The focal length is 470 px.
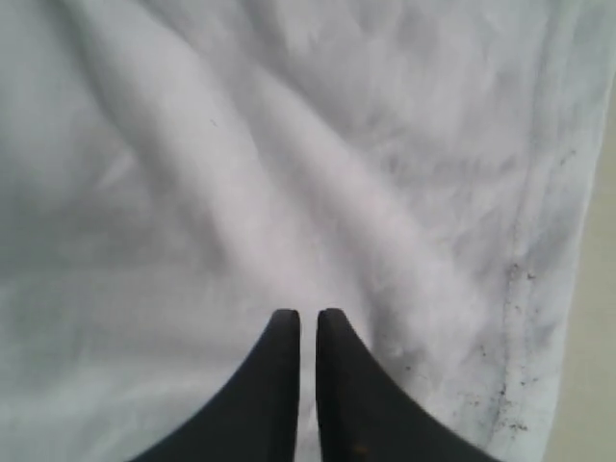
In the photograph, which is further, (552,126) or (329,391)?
(552,126)

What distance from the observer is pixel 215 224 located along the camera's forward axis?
16.6cm

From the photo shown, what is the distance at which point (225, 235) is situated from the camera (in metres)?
0.166

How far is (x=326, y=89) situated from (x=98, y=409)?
138 millimetres

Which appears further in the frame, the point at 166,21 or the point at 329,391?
the point at 166,21

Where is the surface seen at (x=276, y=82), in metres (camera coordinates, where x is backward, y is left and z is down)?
(-0.162, 0.010, -0.045)

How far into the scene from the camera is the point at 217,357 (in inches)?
6.56

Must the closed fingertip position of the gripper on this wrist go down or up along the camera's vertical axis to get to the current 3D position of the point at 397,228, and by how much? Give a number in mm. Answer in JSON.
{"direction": "up", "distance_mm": 27}

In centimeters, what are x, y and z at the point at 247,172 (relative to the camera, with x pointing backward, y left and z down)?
(-16.4, 2.0, -1.4)

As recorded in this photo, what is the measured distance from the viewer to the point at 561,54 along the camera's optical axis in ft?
0.512

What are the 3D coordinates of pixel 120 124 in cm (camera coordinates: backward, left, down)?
(-16.7, 6.5, -3.1)

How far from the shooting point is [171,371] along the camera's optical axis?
168 millimetres

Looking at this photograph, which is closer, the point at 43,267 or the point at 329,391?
the point at 329,391

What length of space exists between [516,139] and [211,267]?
0.112 metres

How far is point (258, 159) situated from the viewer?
16.4 cm

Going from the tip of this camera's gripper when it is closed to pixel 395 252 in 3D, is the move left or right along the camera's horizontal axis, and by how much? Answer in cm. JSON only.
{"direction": "right", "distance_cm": 3.1}

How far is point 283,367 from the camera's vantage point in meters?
0.088

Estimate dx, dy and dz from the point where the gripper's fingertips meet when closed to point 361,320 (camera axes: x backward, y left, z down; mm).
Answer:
(-43, -19, 5)

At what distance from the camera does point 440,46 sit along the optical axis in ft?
0.518

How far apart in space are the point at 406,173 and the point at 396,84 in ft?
0.099

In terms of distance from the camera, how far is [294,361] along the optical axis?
0.303 ft

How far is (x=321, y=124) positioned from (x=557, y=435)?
13.1 cm

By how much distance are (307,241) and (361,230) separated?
0.062ft

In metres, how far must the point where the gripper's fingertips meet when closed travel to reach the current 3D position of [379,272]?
0.050

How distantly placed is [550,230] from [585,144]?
0.099 ft
